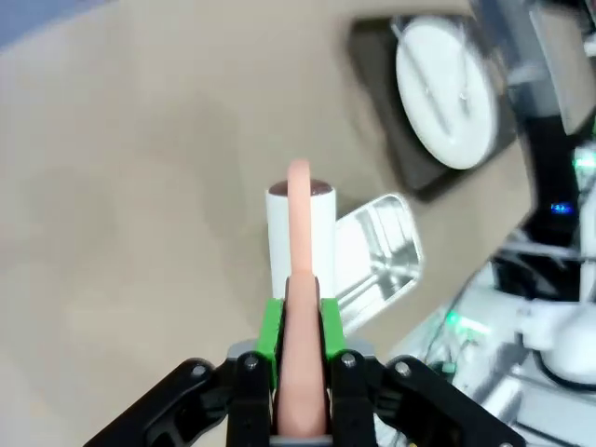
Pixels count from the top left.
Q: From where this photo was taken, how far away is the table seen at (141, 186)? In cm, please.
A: 32.5 cm
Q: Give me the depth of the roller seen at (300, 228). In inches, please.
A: 7.1 in
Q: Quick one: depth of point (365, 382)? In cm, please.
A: 9.7 cm
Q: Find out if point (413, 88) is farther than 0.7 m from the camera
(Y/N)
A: N
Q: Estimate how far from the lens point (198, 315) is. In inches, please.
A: 14.1 in
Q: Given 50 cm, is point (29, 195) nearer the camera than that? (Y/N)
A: Y
